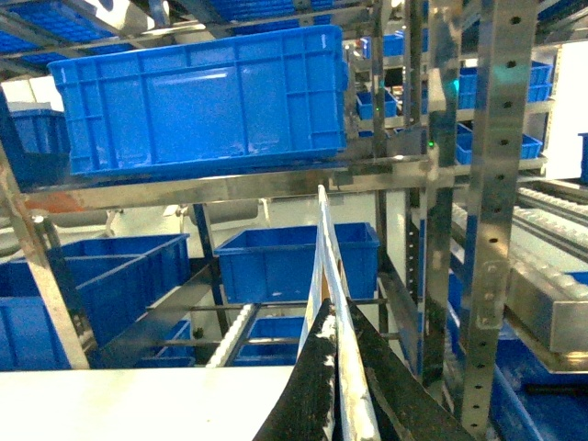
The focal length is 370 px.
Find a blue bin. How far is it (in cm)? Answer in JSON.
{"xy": [252, 100], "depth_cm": 49.3}
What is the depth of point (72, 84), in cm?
50.3
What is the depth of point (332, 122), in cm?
49.8
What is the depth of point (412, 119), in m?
1.014
